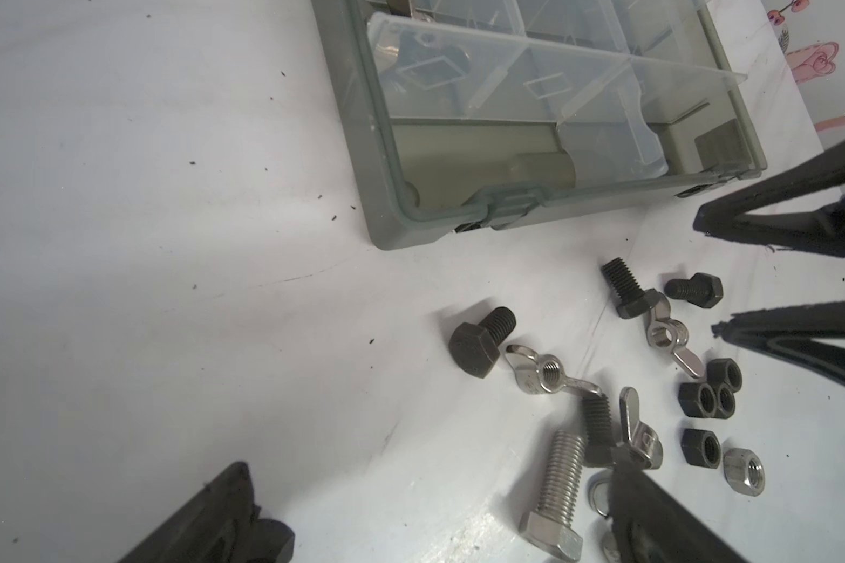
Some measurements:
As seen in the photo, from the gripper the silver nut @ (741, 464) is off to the right.
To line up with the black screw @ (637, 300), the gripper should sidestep right.
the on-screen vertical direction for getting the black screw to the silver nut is down
